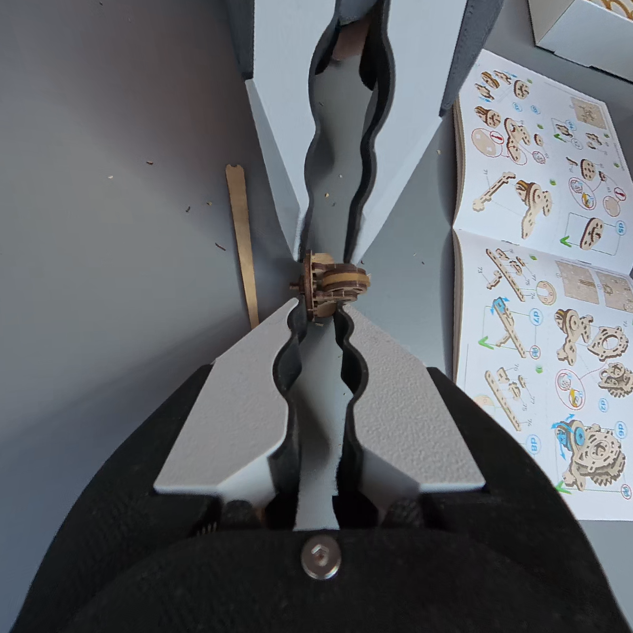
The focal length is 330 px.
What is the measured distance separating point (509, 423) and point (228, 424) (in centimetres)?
15.6

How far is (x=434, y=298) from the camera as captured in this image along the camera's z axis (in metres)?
0.178

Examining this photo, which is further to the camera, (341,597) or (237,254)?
(237,254)

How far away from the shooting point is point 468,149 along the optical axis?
0.197m

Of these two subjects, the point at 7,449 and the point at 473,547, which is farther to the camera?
the point at 7,449

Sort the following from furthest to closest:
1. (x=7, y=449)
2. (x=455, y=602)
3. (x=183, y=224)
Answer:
(x=183, y=224)
(x=7, y=449)
(x=455, y=602)

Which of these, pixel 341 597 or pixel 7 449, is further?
pixel 7 449

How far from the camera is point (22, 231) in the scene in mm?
136

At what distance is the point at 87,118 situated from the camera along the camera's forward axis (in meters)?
0.155

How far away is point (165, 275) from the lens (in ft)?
0.477

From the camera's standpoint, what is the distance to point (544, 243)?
0.206 meters

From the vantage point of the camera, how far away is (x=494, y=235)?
7.85 inches

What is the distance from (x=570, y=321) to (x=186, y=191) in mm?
224

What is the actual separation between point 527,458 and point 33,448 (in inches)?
6.14

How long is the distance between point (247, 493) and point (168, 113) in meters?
0.177

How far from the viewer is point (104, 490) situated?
0.063m

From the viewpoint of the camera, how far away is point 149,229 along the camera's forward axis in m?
0.149

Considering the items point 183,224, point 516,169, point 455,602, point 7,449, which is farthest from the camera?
point 516,169

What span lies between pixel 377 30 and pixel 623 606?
0.287 m

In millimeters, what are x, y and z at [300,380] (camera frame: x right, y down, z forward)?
(-7, 30, 148)

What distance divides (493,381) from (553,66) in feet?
0.879

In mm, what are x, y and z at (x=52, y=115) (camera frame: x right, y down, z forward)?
(-116, -88, 151)

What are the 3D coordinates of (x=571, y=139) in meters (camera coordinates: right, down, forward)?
(0.182, -0.125, 0.232)
